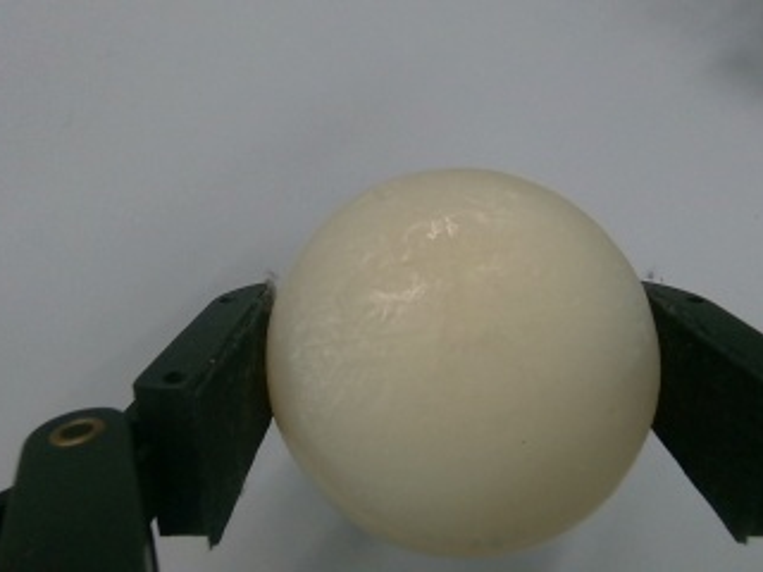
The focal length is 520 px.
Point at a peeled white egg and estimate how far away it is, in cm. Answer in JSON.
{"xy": [463, 342], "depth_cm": 7.5}
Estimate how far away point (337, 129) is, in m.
0.19
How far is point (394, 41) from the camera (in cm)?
21.4
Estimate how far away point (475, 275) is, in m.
0.08
